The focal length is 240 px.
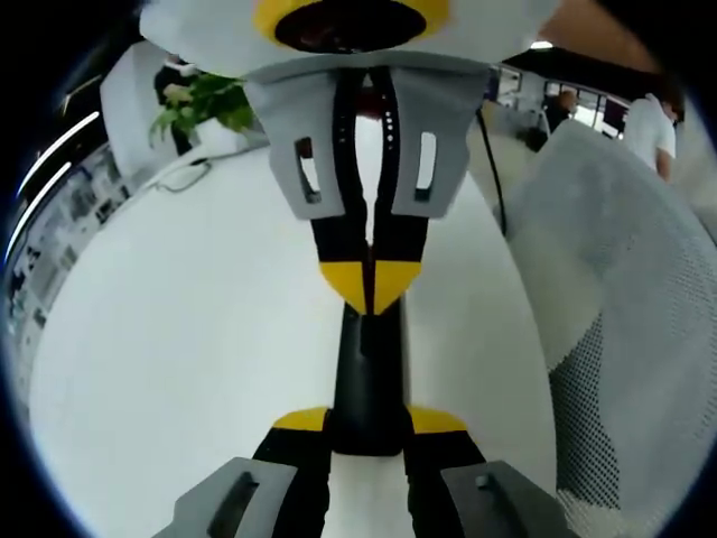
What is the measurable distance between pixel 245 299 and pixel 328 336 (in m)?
0.08

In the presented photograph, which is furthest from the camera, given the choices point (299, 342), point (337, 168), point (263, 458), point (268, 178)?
point (268, 178)

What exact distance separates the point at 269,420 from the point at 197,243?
23.5 cm

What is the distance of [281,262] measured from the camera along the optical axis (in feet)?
0.66

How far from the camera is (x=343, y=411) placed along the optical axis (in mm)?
113

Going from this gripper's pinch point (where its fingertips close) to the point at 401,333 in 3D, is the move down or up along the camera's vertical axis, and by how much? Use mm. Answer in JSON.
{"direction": "up", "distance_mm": 22}

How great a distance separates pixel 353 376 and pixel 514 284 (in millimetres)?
152

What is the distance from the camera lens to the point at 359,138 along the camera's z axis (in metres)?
0.44

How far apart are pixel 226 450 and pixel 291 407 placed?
0.06m

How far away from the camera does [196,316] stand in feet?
0.54

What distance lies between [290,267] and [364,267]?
107 millimetres

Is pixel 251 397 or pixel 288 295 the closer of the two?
pixel 251 397

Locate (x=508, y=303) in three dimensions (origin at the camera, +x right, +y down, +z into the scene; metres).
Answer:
(0.108, 0.011, 0.165)

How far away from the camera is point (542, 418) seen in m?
0.11

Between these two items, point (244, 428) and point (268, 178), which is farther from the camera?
point (268, 178)

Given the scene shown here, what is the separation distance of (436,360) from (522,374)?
6.3 centimetres

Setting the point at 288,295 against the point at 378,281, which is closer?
the point at 378,281

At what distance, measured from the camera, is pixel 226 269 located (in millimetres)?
200

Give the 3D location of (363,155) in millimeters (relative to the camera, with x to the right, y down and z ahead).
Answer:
(-13, -234, 366)

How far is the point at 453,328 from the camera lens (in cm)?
15.5

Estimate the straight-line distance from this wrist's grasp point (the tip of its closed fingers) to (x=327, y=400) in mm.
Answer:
27

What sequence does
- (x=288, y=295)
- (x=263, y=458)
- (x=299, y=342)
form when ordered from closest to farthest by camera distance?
(x=263, y=458)
(x=299, y=342)
(x=288, y=295)

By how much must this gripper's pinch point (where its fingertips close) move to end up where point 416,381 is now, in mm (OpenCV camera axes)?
(30, 5, 9)

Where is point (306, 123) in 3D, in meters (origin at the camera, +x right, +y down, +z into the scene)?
(-0.023, -0.058, 0.066)

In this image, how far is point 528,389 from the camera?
122mm

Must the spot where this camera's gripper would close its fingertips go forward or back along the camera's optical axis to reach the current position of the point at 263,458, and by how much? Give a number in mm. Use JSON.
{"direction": "back", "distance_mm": 69}

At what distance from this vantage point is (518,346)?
0.465ft
